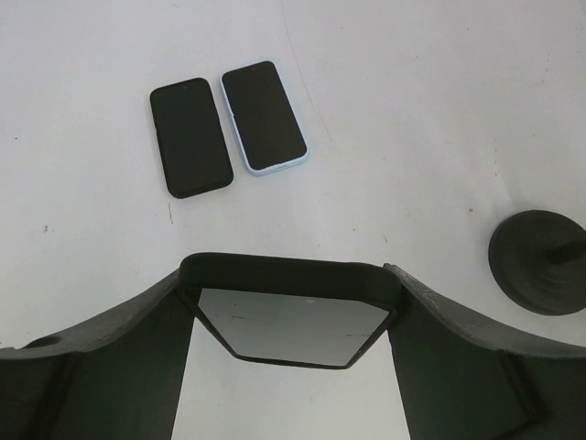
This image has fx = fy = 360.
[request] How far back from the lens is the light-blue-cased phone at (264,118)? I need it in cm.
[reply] Approx. 42.5 cm
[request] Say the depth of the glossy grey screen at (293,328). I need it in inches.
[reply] Approx. 5.7 in
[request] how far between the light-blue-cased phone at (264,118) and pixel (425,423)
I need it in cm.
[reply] Approx. 38.1 cm
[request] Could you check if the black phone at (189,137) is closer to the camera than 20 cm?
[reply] No
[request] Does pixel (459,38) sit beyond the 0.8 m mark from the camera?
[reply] No
